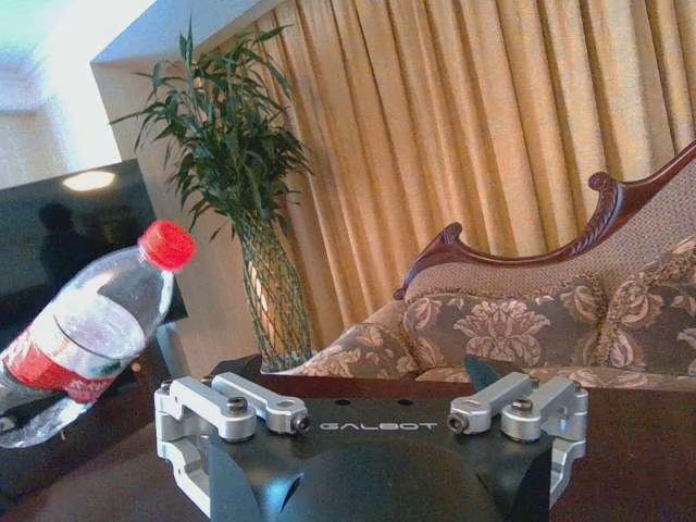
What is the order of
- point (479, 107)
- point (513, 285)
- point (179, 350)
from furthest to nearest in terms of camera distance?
point (179, 350), point (479, 107), point (513, 285)

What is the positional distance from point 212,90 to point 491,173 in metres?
1.509

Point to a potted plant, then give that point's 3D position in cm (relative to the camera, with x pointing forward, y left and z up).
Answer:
(235,173), at (211.6, 53.7, 45.2)

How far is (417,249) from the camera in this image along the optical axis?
2.522 metres

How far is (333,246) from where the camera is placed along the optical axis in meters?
2.780

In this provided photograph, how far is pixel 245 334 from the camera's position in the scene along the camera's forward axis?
3.127m

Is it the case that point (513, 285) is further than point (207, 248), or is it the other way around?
point (207, 248)

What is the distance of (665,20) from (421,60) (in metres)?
1.013

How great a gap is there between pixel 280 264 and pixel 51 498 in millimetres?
1760

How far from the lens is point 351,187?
2.620 meters

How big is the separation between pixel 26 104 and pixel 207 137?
1.775 metres

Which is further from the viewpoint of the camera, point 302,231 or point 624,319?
point 302,231

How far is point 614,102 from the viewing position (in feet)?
5.813

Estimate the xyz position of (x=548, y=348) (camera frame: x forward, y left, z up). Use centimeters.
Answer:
(139.1, -67.4, -27.8)

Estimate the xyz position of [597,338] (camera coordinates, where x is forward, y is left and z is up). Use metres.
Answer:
(1.343, -0.808, -0.238)

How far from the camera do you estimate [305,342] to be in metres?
2.387

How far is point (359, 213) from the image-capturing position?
2645mm

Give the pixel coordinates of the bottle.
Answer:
(82, 333)

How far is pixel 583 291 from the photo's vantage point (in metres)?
1.401
